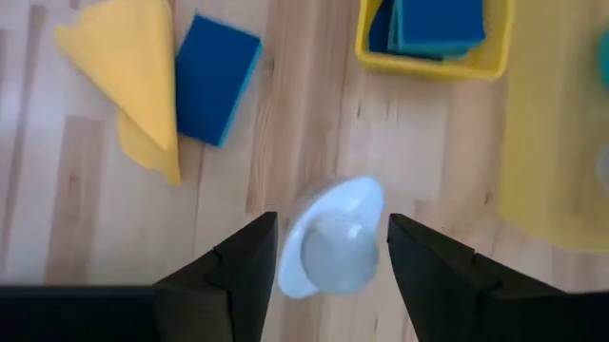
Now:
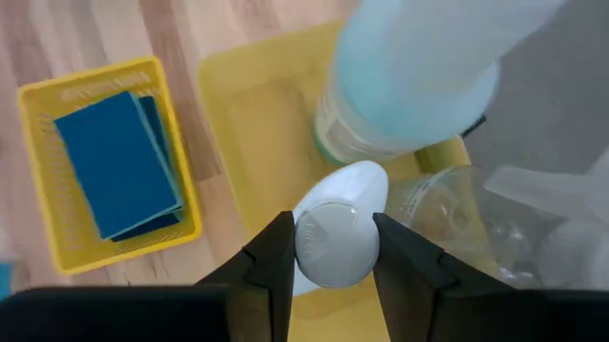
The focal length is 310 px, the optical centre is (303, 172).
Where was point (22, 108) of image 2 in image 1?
out of view
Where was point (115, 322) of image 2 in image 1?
on the gripper
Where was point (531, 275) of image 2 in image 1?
out of view
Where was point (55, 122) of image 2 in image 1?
out of view
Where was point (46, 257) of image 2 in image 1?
[294, 55]
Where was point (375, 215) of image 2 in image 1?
on the gripper
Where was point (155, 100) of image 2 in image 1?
out of view
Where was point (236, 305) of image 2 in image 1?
on the gripper
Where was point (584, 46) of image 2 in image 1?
out of view
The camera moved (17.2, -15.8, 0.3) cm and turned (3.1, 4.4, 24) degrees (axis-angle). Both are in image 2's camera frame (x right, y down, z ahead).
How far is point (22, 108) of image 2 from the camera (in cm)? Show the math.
Same point in image 1: out of view, so can't triangulate
Depth ≈ 24.1 cm
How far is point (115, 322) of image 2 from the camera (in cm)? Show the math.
Same point in image 1: it moves with the camera, so can't triangulate
Depth ≈ 3.6 cm
